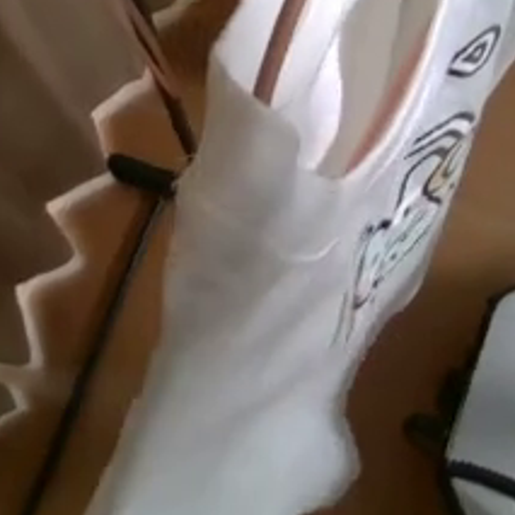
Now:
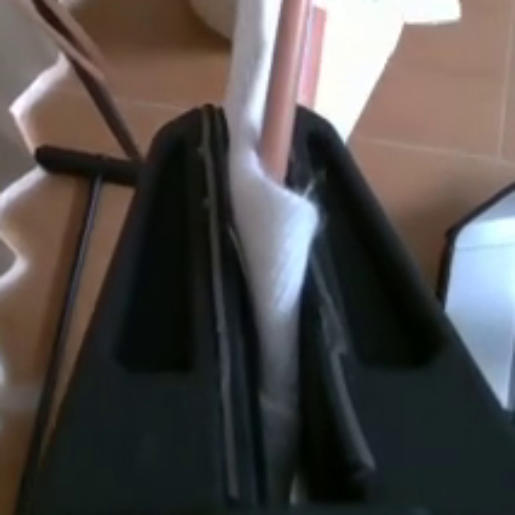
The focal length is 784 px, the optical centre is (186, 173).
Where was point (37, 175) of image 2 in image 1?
[107, 180]
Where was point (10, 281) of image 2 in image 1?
[66, 275]
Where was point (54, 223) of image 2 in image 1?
[114, 229]
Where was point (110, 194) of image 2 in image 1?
[166, 211]
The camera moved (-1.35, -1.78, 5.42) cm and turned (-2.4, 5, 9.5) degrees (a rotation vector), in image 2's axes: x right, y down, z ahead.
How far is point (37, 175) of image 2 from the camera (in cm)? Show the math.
Match in image 1: (107, 180)
Lens distortion: small
Without the rotation = (107, 180) rotated by (2.4, -5, -9.5) degrees = (37, 166)
Parallax in y = 166 - 175 = -9 px, too small to triangulate
Estimated depth ≈ 139.7 cm
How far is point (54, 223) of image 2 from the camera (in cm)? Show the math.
Match in image 1: (114, 229)
Lens distortion: small
Without the rotation = (114, 229) rotated by (2.4, -5, -9.5) degrees = (52, 214)
Parallax in y = 214 - 223 = -9 px, too small to triangulate
Estimated depth ≈ 137.4 cm
